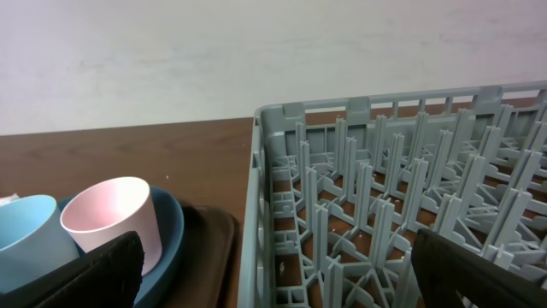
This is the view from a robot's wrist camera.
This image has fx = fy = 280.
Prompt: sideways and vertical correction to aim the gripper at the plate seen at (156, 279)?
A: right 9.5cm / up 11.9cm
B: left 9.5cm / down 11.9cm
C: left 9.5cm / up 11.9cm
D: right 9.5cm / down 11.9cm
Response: B

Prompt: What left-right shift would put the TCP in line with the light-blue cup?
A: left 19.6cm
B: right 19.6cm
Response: A

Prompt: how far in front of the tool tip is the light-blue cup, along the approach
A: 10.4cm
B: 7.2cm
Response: A

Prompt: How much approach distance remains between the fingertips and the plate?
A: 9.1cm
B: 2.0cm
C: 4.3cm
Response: A

